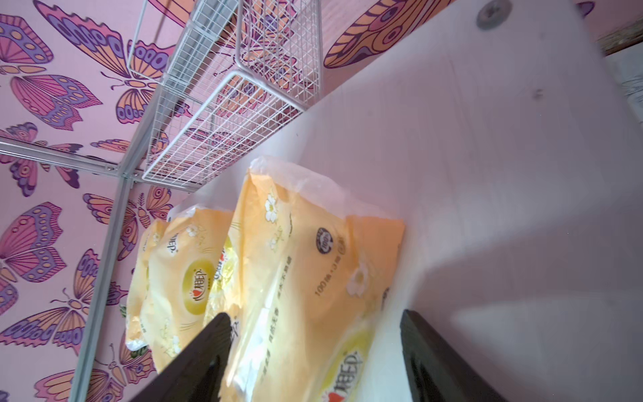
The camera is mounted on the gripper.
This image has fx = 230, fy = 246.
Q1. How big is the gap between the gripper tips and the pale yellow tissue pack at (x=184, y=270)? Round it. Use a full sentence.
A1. From the end effector fingertips to the pale yellow tissue pack at (x=184, y=270) it is 5 inches.

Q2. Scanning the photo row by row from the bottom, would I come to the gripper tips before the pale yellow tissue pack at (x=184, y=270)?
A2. Yes.

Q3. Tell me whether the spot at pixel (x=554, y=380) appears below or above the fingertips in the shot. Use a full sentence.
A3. In the shot, the spot at pixel (x=554, y=380) is below the fingertips.

